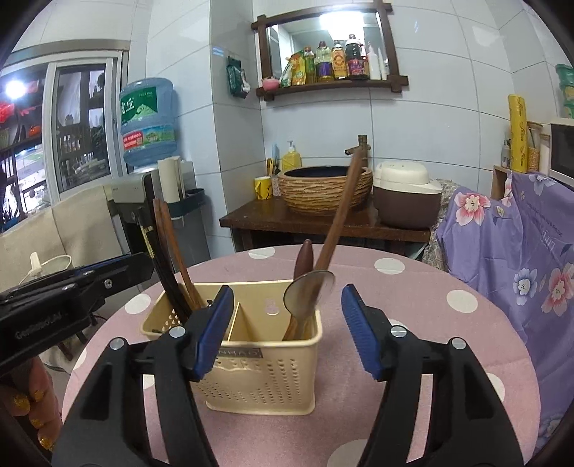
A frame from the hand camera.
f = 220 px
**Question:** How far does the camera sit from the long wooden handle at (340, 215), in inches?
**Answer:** about 6.2 in

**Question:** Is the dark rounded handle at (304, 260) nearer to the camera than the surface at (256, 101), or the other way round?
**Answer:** the dark rounded handle at (304, 260)

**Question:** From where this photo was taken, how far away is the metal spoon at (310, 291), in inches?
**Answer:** about 5.6 in

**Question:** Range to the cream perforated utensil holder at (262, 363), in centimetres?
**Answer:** about 13.8 cm

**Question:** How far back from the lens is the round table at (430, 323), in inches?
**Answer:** about 11.1 in

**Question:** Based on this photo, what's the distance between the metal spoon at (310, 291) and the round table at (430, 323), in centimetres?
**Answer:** about 28.0 cm

